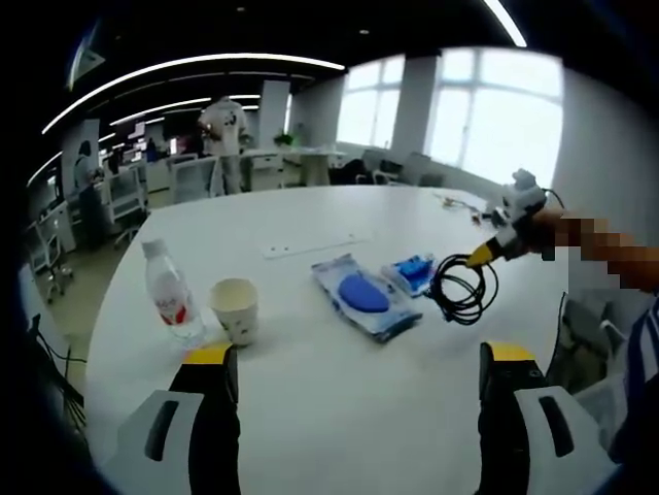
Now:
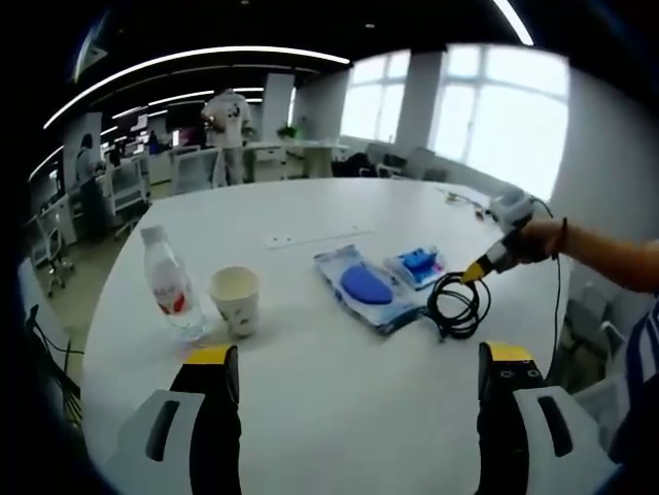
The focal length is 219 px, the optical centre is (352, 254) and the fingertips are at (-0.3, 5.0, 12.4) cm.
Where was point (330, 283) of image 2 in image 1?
[327, 292]
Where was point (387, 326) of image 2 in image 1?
[384, 334]
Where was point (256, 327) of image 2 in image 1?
[256, 337]
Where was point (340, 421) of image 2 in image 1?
[339, 426]
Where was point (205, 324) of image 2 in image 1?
[206, 333]
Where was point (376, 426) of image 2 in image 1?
[375, 431]
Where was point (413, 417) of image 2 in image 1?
[411, 421]
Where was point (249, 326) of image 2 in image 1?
[249, 336]
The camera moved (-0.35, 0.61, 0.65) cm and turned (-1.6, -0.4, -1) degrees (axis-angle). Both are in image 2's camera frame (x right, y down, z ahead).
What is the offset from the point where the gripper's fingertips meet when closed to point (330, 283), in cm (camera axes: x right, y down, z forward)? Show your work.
In image 1: (327, 292)
Lens distortion: small
Without the rotation = (327, 292) rotated by (1.6, 0.4, 1) degrees = (328, 285)
Disparity in x = 328 - 330 = -2 px, too small to triangulate
Estimated depth: about 38.7 cm
Right of the camera = (x - centre x) * depth / focal length = (330 - 352) * 38.7 / 219 = -3.9 cm
Down from the camera = (y - centre y) * depth / focal length = (283 - 254) * 38.7 / 219 = 5.1 cm
From the fingertips = (right, down, depth) - fingertips = (-3.9, 5.1, 38.7) - (-0.3, 5.0, 12.4) = (-3.6, 0.1, 26.3) cm
If I closed now, would that point be between the fingertips? no
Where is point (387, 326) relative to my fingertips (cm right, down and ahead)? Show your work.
In image 1: (384, 334)
Lens distortion: small
Without the rotation = (384, 334) rotated by (1.6, 0.4, 1) degrees = (384, 328)
Disparity in x = 384 - 387 = -3 px, too small to triangulate
Estimated depth: about 30.2 cm
Right of the camera: about 5.1 cm
Down from the camera: about 10.4 cm
From the fingertips = (right, down, depth) - fingertips = (5.1, 10.4, 30.2) - (-0.3, 5.0, 12.4) = (5.4, 5.4, 17.8) cm
If I closed now, would that point be between the fingertips? no
